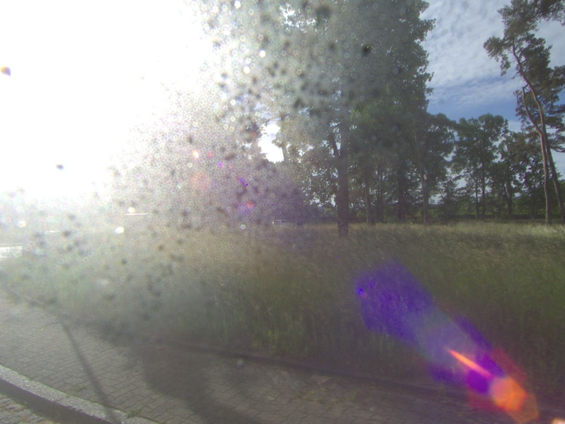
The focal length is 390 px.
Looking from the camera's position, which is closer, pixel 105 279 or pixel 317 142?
pixel 105 279

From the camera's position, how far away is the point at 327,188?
72.6 feet

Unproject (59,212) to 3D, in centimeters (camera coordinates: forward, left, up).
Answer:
(4991, 2812, -12)

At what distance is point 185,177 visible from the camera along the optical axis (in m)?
26.1

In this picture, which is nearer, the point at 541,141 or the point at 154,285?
the point at 154,285

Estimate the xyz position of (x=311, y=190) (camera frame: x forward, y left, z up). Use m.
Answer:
(20.72, -1.54, 1.09)

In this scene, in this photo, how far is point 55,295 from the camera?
673cm

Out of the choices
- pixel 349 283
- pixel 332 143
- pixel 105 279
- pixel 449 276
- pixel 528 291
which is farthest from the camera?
pixel 332 143

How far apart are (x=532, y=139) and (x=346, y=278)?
170ft

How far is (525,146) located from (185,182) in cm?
4264

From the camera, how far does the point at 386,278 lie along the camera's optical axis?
14.6 feet

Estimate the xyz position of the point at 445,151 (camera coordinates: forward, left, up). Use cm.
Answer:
(4413, -1891, 667)

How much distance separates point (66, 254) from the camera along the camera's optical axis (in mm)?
7912

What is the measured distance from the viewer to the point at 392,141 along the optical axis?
711 inches

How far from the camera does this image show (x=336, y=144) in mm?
20005

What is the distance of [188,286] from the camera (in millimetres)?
5443

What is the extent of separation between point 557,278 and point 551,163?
41647 millimetres

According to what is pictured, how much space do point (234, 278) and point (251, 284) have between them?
262 millimetres

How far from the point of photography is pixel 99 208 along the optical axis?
48.3 m

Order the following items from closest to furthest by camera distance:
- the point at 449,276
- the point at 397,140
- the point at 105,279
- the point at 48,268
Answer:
the point at 449,276
the point at 105,279
the point at 48,268
the point at 397,140

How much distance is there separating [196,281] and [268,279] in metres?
1.06

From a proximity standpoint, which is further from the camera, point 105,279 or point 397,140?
point 397,140

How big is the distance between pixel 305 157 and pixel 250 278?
52.4ft
